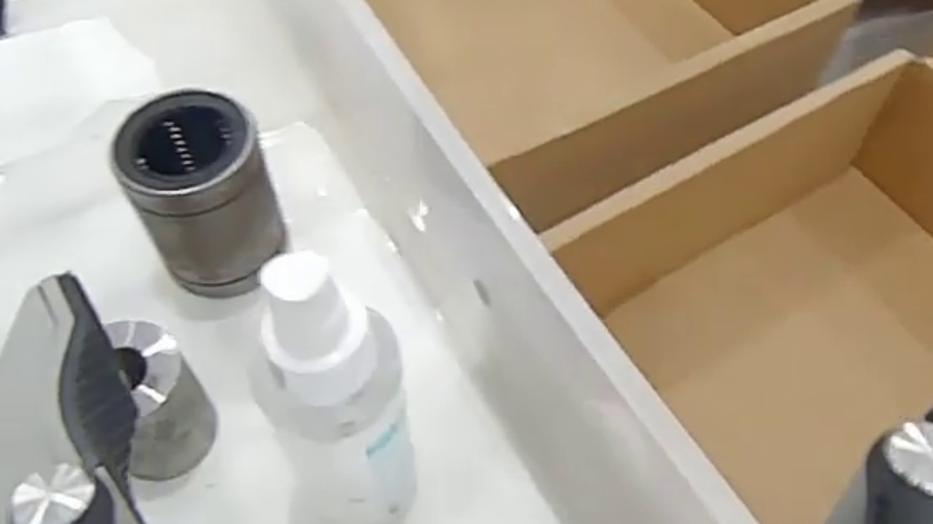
[request] Which is it in the photo: is the small white spray bottle up or down from the dark cylindrical bearing?
[reply] Down
[request] What horizontal direction, left or right, takes the dark cylindrical bearing to the small white spray bottle in this picture?
[reply] Right
[request] Is the dark cylindrical bearing narrow enough to fit between gripper fingers that open to 2 cm?
[reply] No
